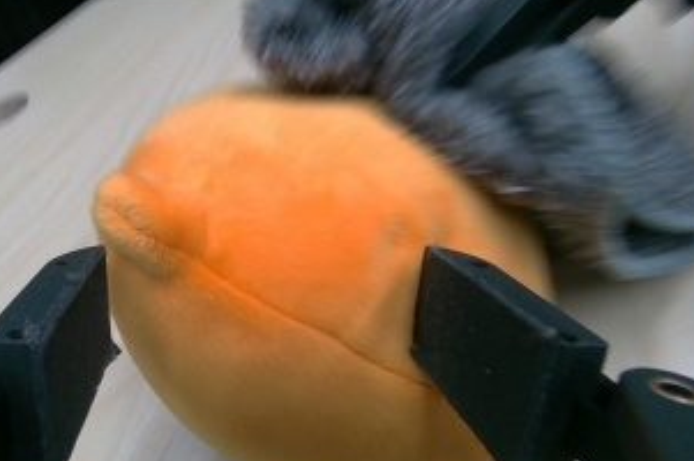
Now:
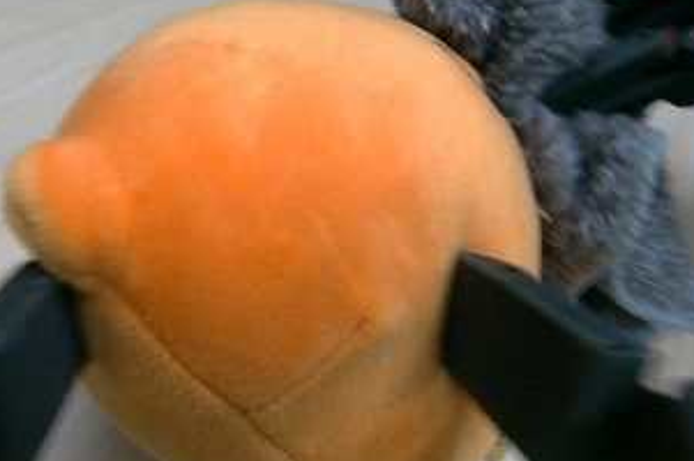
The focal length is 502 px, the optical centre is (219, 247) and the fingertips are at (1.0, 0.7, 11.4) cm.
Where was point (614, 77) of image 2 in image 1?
[514, 24]
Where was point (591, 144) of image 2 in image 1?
[500, 97]
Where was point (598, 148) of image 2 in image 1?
[510, 97]
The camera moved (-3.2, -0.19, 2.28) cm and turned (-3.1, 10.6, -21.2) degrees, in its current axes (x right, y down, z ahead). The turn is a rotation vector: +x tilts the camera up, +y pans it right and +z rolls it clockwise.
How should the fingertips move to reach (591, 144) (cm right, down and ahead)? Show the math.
Match in image 1: (500, 97)
Lens distortion: small
Corrected for the turn = (500, 97) rotated by (3.1, -10.6, 21.2) degrees = (428, 170)
Disparity in x = 428 − 591 = -163 px
Pixels from centre = 428 − 219 = 209 px
Depth = (focal length × move right − pixels from centre × move ahead) / disparity = (502 × (-3.2) − 209 × 2.28) / (-163) = (-1606.4 − 476.52) / (-163) = -2082.92 / (-163) = 12.8 cm
Right of the camera = (x − centre x) × depth / focal length = (591 − 219) × 12.8 / 502 = 9.5 cm
Down from the camera = (y − centre y) × depth / focal length = (144 − 247) × 12.8 / 502 = -2.6 cm
From the fingertips = (right, down, depth) − fingertips = (9.5, -2.6, 12.8) − (1.0, 0.7, 11.4) = (8.5, -3.3, 1.4) cm
Is that point where the fingertips would close? no
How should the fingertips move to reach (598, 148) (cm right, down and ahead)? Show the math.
Match in image 1: (510, 97)
Lens distortion: small
Corrected for the turn = (510, 97) rotated by (3.1, -10.6, 21.2) degrees = (436, 173)
Disparity in x = 436 − 598 = -162 px
Pixels from centre = 436 − 219 = 217 px
Depth = (focal length × move right − pixels from centre × move ahead) / disparity = (502 × (-3.2) − 217 × 2.28) / (-162) = (-1606.4 − 494.76) / (-162) = -2101.16 / (-162) = 13.0 cm
Right of the camera = (x − centre x) × depth / focal length = (598 − 219) × 13.0 / 502 = 9.8 cm
Down from the camera = (y − centre y) × depth / focal length = (148 − 247) × 13.0 / 502 = -2.6 cm
From the fingertips = (right, down, depth) − fingertips = (9.8, -2.6, 13.0) − (1.0, 0.7, 11.4) = (8.8, -3.3, 1.6) cm
Is that point where the fingertips would close? no
